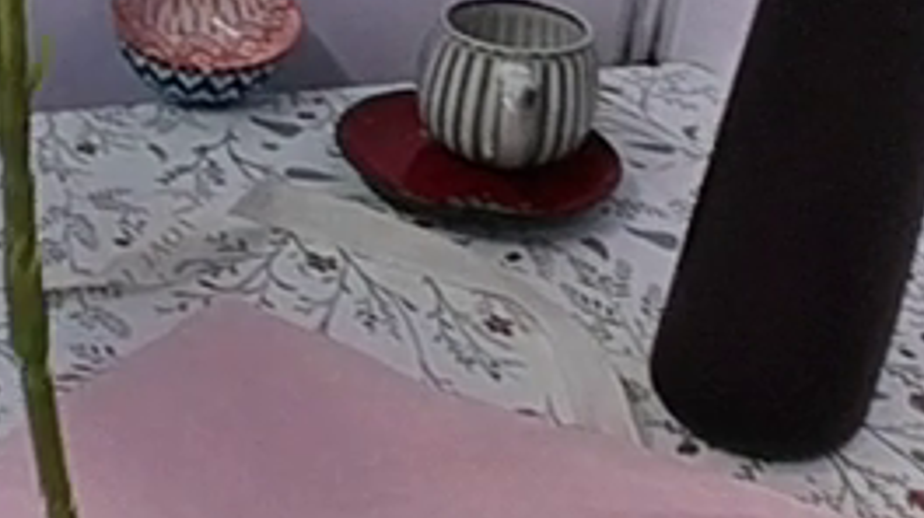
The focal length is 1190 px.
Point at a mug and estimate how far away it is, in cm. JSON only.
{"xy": [512, 68], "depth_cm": 60.7}
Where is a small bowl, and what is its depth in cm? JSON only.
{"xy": [208, 26], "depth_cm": 71.4}
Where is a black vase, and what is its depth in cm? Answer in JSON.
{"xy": [792, 285], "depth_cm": 42.7}
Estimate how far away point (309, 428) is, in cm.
44.7
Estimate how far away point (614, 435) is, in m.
0.459
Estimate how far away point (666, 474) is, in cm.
42.9
